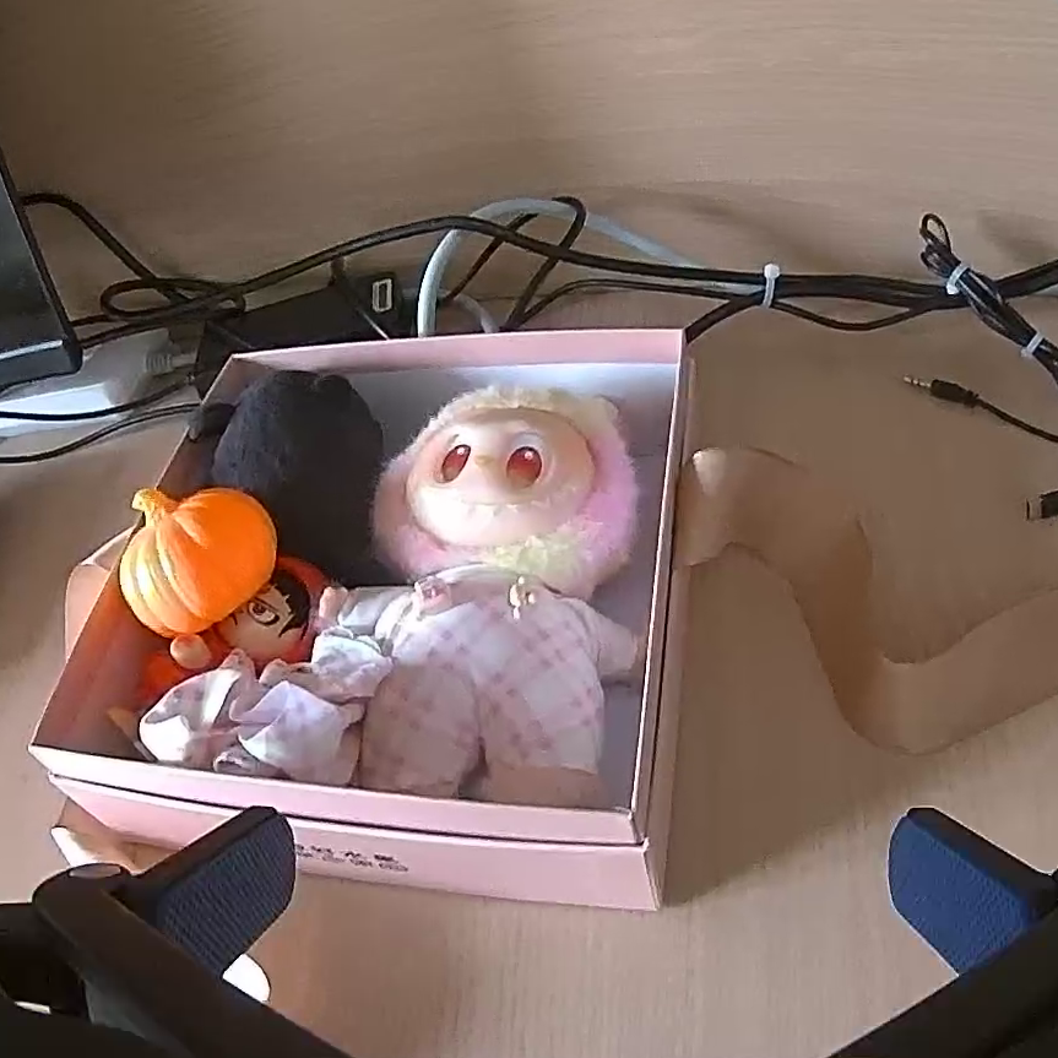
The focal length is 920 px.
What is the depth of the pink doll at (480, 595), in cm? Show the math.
Real span: about 8.6 cm
Edges: (327, 595), (590, 595)
Span in pixels = 590 - 327 = 263 px
Distance from the camera = focal length * real span / span in pixels = 920 * 8.6 / 263 = 30.1 cm
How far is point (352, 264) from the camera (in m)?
0.443
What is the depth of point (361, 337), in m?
0.424
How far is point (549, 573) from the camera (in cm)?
28.9
